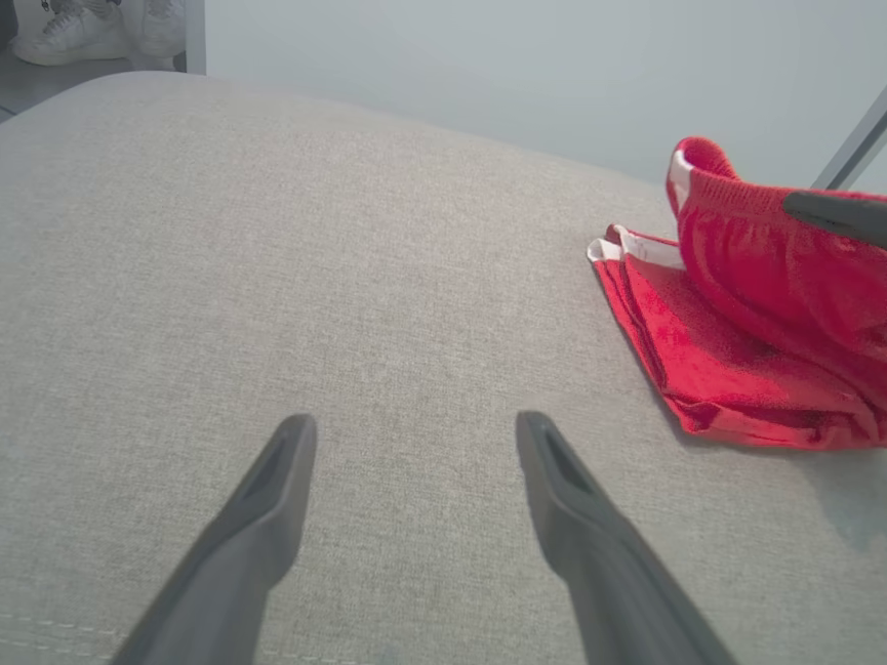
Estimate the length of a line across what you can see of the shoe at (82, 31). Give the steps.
Actual span ~ 28.6 cm
Edges: (14, 40), (122, 27)
Apparent span = sqrt((122 - 14)**2 + (40 - 27)**2) = 109 px
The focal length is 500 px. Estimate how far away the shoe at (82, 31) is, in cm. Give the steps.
Distance from the camera = focal length * actual span / apparent span = 500 * 28.6 / 109 = 131.2 cm
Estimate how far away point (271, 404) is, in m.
0.201
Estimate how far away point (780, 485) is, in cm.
23.5
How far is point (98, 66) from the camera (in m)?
1.425
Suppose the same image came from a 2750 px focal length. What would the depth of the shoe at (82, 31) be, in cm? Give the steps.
Distance from the camera = focal length * actual span / apparent span = 2750 * 28.6 / 109 = 721.6 cm
